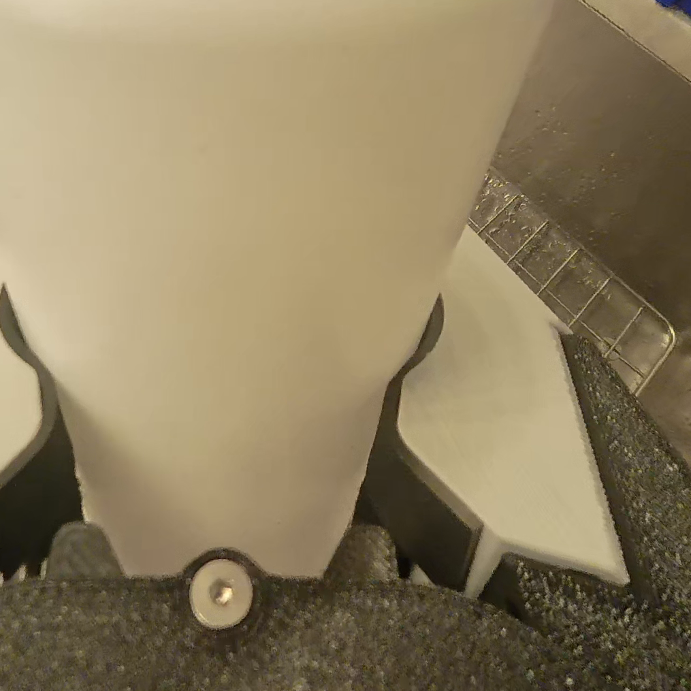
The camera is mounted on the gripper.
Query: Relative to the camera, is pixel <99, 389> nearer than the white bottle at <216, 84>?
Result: no
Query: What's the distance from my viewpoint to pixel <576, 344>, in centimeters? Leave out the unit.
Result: 9.7
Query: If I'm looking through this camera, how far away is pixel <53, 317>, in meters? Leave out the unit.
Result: 0.059
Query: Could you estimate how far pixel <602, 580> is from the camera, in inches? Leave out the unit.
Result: 2.7
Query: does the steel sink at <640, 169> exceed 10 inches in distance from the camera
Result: yes
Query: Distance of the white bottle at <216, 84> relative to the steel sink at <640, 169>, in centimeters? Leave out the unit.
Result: 39.8
